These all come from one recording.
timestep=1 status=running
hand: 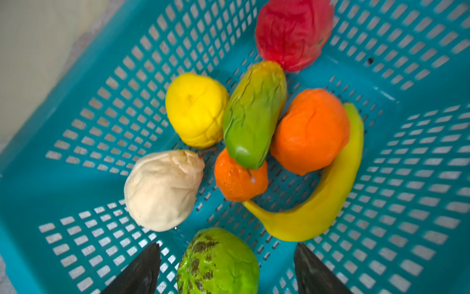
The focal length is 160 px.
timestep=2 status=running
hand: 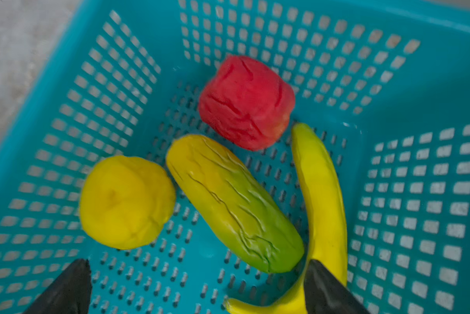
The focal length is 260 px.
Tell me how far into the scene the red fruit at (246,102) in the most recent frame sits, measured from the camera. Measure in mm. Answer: 189
